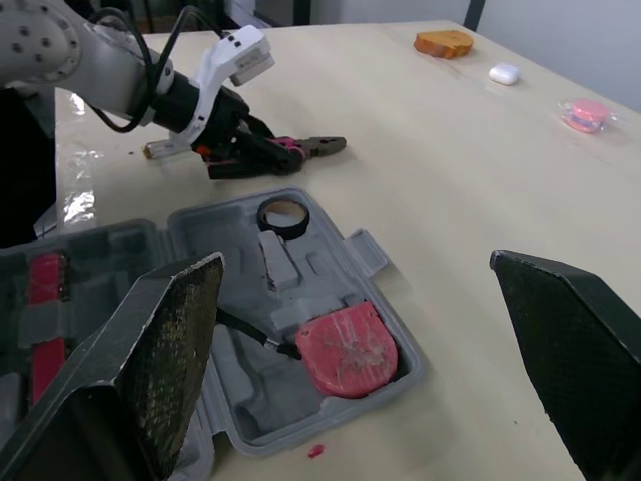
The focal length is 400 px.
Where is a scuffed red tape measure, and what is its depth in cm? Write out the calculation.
Location: (346, 346)
Endpoints: (329, 312), (369, 392)
Apparent size = sqrt((369 - 329)^2 + (392 - 312)^2) = 89 px
Actual size: about 5.7 cm
Distance from the camera = focal length * actual size / apparent size = 400 * 5.7 / 89 = 25.6 cm
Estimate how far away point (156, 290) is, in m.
0.068
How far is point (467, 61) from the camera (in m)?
0.702
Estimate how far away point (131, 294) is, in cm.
6.8
